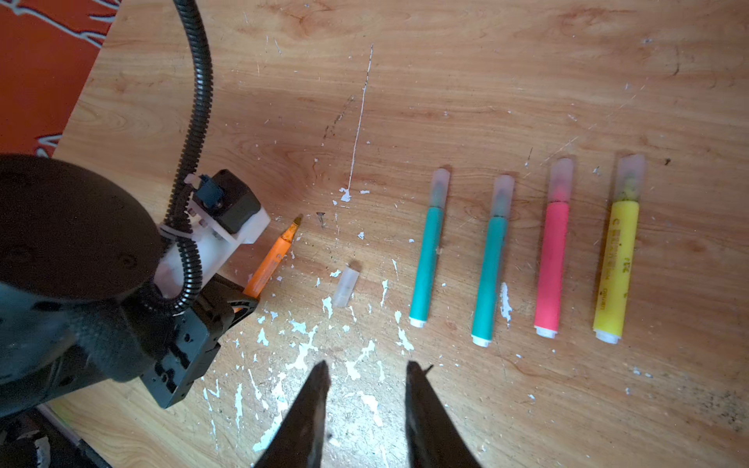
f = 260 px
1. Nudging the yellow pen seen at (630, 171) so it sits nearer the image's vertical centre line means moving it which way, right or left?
left
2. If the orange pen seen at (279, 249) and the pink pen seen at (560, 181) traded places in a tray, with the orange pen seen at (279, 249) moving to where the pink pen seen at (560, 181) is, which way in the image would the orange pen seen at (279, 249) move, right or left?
right
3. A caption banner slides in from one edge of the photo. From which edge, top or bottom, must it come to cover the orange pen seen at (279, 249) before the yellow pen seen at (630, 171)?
bottom
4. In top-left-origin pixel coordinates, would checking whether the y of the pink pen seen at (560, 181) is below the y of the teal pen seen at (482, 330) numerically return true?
yes
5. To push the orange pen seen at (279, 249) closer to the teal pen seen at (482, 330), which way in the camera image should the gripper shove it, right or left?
right
